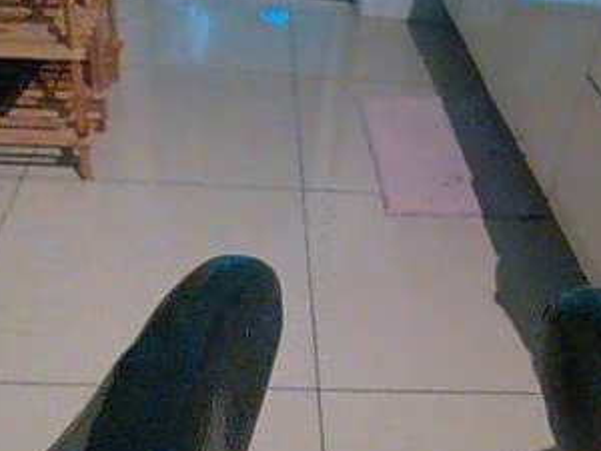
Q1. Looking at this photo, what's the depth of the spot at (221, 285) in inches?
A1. 3.6 inches.

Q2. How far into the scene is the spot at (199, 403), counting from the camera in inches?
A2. It's about 2.7 inches away.

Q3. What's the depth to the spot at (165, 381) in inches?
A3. Close to 2.8 inches.

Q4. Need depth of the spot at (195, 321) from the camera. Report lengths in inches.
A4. Roughly 3.2 inches from the viewpoint.

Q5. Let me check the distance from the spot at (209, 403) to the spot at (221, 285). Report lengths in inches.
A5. 0.9 inches

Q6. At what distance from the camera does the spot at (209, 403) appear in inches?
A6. That's 2.8 inches.

